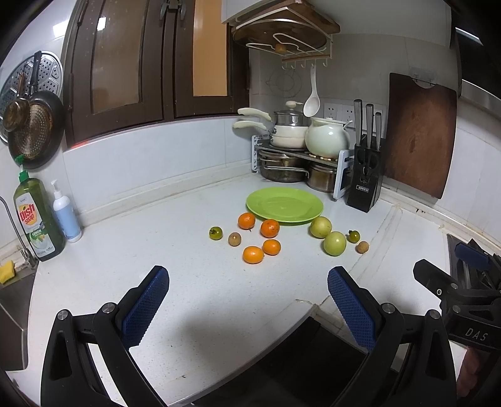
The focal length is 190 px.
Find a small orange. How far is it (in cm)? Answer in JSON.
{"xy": [253, 255], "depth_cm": 34.4}
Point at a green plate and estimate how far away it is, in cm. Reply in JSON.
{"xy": [286, 205], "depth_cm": 55.3}
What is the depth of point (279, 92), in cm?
70.0
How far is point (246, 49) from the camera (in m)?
0.644
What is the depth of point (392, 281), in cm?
27.9
